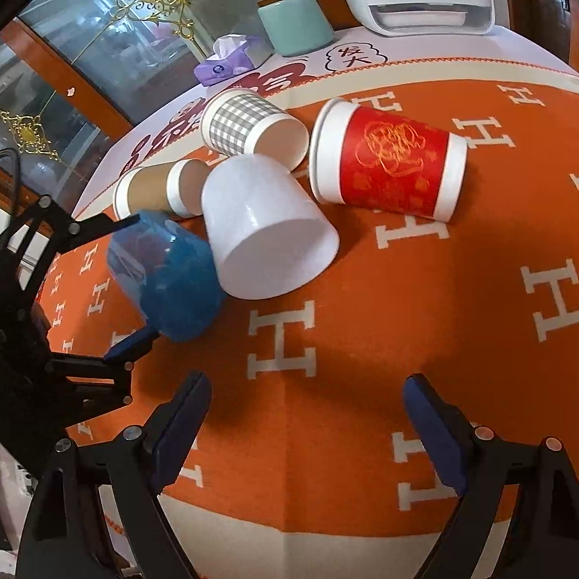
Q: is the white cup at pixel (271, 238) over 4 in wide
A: no
